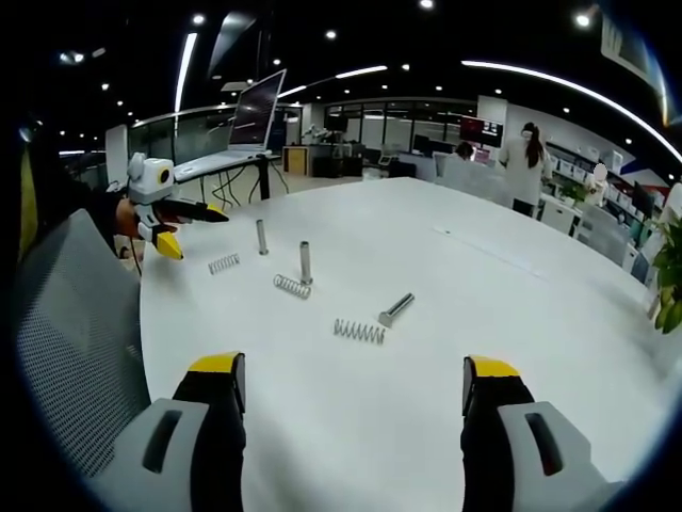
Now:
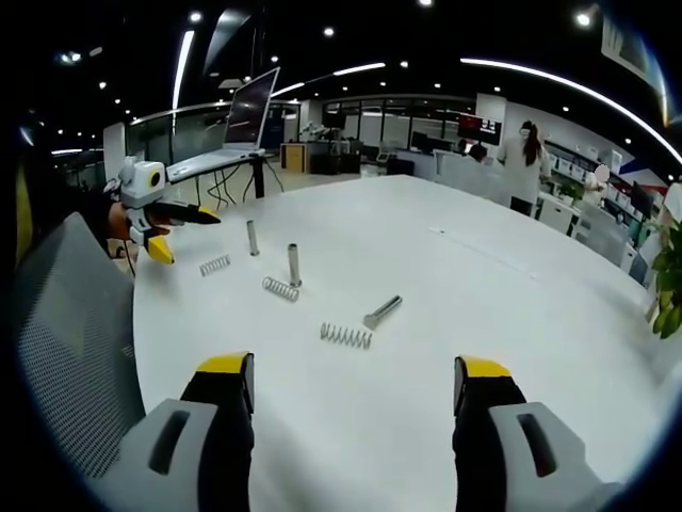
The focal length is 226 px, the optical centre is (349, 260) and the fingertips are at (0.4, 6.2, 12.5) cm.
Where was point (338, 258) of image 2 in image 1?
[347, 257]
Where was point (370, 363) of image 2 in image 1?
[380, 360]
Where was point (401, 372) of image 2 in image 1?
[413, 368]
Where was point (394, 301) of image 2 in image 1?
[407, 299]
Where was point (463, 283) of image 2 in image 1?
[469, 282]
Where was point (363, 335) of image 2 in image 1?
[377, 330]
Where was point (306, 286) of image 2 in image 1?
[316, 284]
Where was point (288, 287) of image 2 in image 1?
[299, 284]
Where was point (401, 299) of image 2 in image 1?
[413, 296]
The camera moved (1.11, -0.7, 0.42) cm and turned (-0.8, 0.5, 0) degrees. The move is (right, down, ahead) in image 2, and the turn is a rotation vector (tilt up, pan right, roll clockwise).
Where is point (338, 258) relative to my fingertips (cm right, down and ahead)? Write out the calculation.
In image 1: (347, 257)
Lens distortion: small
Corrected for the turn = (347, 257) rotated by (0.8, -0.5, 0) degrees = (345, 254)
Parallax in x = 345 - 338 = 7 px, too small to triangulate
Estimated depth ≈ 36.4 cm
Right of the camera = (x - centre x) · depth / focal length = (338 - 349) · 36.4 / 226 = -1.8 cm
Down from the camera = (y - centre y) · depth / focal length = (258 - 260) · 36.4 / 226 = -0.3 cm
From the fingertips = (right, down, depth) - fingertips = (-1.8, -0.3, 36.4) - (0.4, 6.2, 12.5) = (-2.2, -6.5, 23.9) cm
Is that point where the fingertips would close? no
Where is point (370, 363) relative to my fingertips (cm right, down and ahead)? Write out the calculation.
In image 1: (380, 360)
Lens distortion: small
Corrected for the turn = (380, 360) rotated by (0.8, -0.5, 0) degrees = (378, 356)
Parallax in x = 378 - 370 = 8 px, too small to triangulate
Estimated depth ≈ 20.2 cm
Right of the camera ≈ 2.0 cm
Down from the camera ≈ 9.9 cm
From the fingertips = (right, down, depth) - fingertips = (2.0, 9.9, 20.2) - (0.4, 6.2, 12.5) = (1.6, 3.7, 7.7) cm
Is that point where the fingertips would close? no
